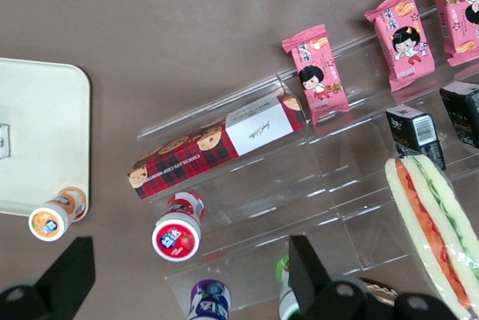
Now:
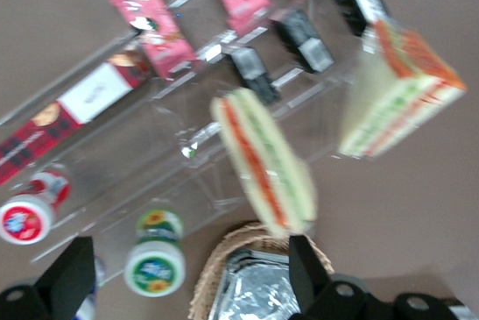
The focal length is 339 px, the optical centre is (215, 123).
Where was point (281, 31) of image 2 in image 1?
[458, 103]
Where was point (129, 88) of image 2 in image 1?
[291, 130]
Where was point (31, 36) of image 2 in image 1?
[190, 62]
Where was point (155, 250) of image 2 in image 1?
hidden
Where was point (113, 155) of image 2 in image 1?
[236, 185]
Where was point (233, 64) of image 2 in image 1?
[403, 126]
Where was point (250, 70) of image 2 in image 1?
[424, 137]
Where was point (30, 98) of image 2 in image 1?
[173, 117]
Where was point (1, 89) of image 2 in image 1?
[149, 105]
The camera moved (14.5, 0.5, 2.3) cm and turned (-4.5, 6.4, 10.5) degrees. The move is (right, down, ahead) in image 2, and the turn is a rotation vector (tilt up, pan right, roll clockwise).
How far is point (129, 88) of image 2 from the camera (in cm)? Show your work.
Same point in image 1: (291, 130)
Lens distortion: small
Without the rotation = (291, 130) rotated by (4.5, -6.4, -10.5) degrees = (250, 93)
Disparity in x = 250 − 129 = 121 px
Pixels from centre = 250 − 215 = 35 px
Depth = (focal length × move right − pixels from centre × move ahead) / disparity = (339 × 14.5 − 35 × 2.3) / 121 = (4915.5 − 80.5) / 121 = 4835 / 121 = 40.0 cm
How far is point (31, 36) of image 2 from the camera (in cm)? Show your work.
Same point in image 1: (190, 62)
Lens distortion: small
Without the rotation = (190, 62) rotated by (4.5, -6.4, -10.5) degrees = (137, 42)
Disparity in x = 137 − 31 = 106 px
Pixels from centre = 137 − 215 = -78 px
Depth = (focal length × move right − pixels from centre × move ahead) / disparity = (339 × 14.5 − (-78) × 2.3) / 106 = (4915.5 − (-179.4)) / 106 = 5094.9 / 106 = 48.1 cm
